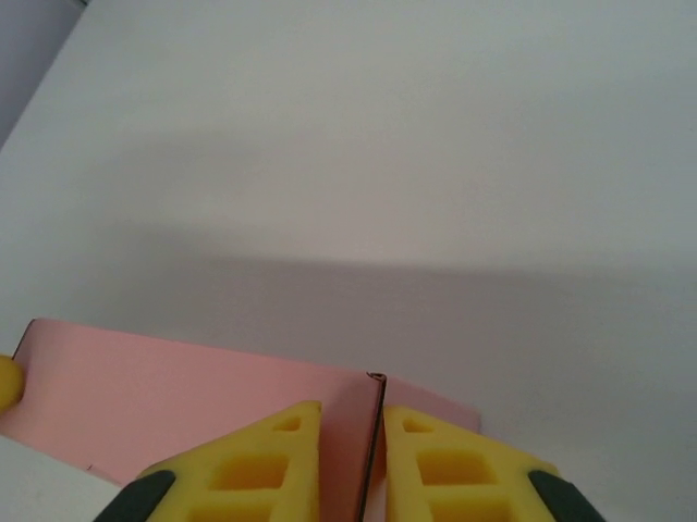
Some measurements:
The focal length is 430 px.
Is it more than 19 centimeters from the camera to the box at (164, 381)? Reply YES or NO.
NO
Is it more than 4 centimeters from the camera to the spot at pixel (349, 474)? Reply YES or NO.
YES
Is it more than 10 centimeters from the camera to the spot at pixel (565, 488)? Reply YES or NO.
NO
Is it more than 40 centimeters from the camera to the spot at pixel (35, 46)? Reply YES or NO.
YES
